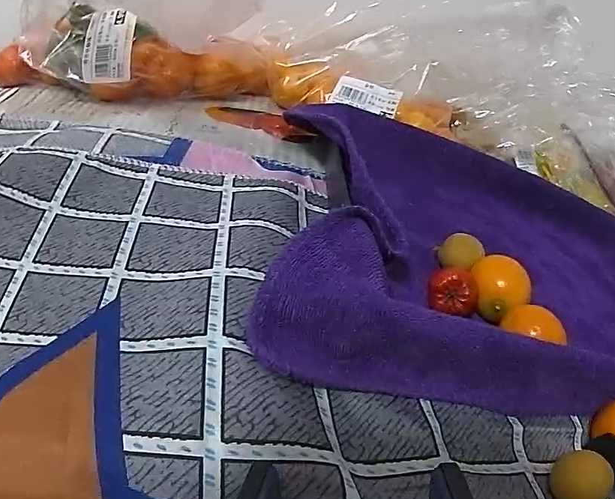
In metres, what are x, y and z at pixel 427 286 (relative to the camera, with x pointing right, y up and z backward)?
(0.059, -0.017, -0.222)

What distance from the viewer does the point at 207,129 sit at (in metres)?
0.30

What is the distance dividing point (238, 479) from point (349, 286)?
0.235 ft

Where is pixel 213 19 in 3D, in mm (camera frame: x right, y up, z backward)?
(-58, 142, -251)

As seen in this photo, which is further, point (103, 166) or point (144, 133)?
point (144, 133)

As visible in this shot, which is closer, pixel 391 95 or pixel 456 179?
pixel 456 179

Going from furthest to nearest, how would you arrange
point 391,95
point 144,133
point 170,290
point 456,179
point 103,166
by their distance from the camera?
point 391,95 → point 456,179 → point 144,133 → point 103,166 → point 170,290

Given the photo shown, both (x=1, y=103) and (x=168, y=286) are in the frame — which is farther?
(x=1, y=103)

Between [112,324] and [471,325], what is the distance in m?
0.13

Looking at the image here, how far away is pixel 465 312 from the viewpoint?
0.657 ft

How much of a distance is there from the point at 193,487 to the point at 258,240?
4.59 inches

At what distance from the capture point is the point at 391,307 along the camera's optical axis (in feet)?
0.49

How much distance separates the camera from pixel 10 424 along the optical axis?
11.1cm

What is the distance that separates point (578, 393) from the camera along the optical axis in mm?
172

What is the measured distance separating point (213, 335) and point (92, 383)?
45mm

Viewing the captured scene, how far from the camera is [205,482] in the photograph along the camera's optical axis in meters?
0.12

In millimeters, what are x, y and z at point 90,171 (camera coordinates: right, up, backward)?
(-114, 46, -223)

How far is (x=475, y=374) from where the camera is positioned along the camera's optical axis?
16.2 cm

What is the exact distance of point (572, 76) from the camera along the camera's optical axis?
389mm

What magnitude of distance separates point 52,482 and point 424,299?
0.17 metres

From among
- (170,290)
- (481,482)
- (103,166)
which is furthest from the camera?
(103,166)

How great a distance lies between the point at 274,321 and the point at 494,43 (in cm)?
38.2

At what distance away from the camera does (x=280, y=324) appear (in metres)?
0.15
